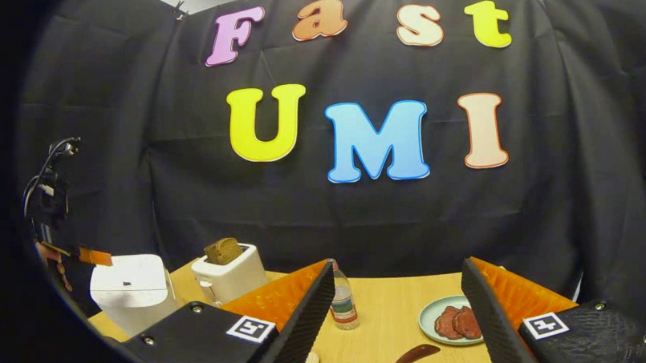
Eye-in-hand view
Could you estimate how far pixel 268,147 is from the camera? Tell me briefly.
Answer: About 95.4 cm.
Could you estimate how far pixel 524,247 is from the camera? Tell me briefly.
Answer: About 68.9 cm.
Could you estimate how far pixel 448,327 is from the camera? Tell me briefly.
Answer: About 43.1 cm.
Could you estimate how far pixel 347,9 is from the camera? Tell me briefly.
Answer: About 83.7 cm.
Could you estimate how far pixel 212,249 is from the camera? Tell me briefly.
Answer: About 63.9 cm.
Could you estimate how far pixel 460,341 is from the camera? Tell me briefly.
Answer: About 37.3 cm.
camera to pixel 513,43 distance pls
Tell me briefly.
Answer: Pixel 513,43 sits about 63.8 cm away.
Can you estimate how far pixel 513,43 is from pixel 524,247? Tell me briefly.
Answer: Around 90.3 cm, point to point.
